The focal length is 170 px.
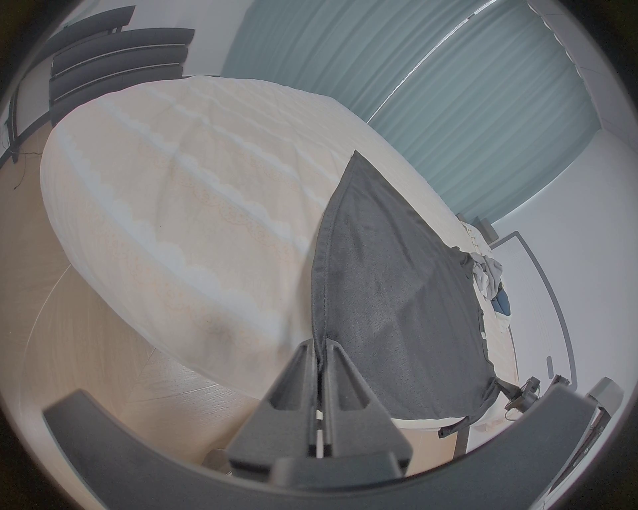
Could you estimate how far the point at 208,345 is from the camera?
9.2 cm

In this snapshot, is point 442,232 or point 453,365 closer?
point 453,365

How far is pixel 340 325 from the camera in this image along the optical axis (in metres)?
0.128

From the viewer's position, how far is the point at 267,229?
14.6cm

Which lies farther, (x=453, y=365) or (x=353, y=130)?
(x=353, y=130)

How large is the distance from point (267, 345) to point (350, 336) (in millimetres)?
64

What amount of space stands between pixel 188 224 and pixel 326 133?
1.272 feet

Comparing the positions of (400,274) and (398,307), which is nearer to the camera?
(398,307)

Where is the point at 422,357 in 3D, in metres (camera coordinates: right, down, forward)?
(0.122, 0.120, 0.164)

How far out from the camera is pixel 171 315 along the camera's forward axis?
0.086 m

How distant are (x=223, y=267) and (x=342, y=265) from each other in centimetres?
10.2

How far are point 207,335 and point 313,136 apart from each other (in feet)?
1.197

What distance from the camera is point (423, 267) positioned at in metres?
0.260

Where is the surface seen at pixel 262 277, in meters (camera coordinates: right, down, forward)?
(-0.042, 0.017, 0.125)

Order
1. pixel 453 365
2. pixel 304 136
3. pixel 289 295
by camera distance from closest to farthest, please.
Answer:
pixel 289 295 → pixel 453 365 → pixel 304 136

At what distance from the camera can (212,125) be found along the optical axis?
0.167 m

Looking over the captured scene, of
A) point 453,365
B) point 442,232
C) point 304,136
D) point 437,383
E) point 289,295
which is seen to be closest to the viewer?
point 289,295

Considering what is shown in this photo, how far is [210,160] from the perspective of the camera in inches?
5.61

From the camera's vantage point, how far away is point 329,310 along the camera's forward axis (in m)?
0.129

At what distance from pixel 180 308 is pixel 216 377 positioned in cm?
5.4

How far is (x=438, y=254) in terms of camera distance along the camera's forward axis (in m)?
0.343

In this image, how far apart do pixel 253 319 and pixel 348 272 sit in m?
0.093

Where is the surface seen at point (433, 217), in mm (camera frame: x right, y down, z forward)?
(421, -138, 550)
